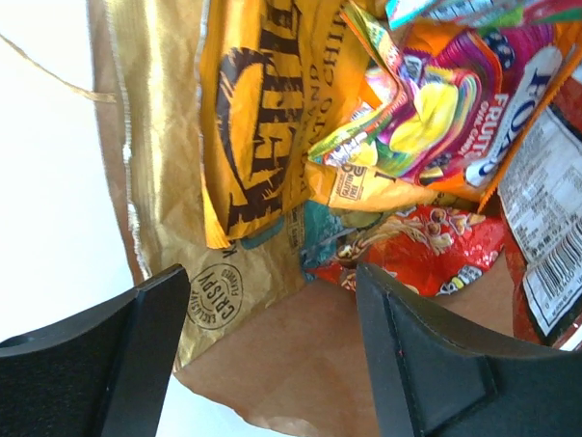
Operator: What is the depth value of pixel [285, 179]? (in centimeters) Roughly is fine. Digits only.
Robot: 26
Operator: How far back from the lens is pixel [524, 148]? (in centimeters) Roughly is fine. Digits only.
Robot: 22
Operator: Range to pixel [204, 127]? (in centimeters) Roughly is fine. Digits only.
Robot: 20
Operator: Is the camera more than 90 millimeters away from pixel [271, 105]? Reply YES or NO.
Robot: YES
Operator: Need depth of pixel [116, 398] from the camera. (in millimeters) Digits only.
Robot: 86
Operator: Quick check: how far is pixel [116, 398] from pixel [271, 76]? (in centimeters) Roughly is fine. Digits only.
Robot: 17
